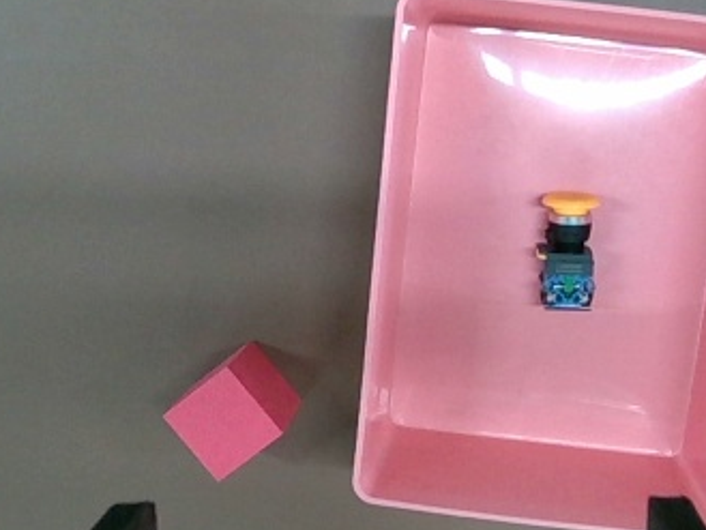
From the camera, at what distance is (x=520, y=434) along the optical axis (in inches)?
24.26

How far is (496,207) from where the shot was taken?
0.582 m

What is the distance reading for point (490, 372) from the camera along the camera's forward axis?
2.000 feet

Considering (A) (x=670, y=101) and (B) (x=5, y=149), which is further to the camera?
(B) (x=5, y=149)

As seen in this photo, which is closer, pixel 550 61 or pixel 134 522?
pixel 134 522

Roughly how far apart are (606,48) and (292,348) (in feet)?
1.025

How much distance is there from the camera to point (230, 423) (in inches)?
22.97

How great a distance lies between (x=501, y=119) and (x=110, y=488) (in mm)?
413

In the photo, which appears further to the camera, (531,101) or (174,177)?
(174,177)

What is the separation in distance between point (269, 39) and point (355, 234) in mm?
150

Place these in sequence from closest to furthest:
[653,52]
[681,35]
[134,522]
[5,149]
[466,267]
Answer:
[134,522], [681,35], [653,52], [466,267], [5,149]

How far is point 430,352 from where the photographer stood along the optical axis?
0.614 metres

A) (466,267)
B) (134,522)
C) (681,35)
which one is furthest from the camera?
(466,267)

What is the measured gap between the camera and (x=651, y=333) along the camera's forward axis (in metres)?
0.582

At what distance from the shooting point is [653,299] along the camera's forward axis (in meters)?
0.576

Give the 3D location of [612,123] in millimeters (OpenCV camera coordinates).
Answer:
(180, -98, 554)

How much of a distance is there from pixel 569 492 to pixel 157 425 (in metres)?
0.312

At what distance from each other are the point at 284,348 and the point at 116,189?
16.8cm

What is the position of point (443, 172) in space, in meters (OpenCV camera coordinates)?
(0.064, -0.065, 0.583)

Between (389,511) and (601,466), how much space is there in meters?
0.166

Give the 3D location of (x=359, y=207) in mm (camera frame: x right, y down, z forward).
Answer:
(6, -42, 599)

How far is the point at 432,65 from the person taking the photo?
56.7 cm

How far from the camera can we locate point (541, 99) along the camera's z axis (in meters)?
0.559
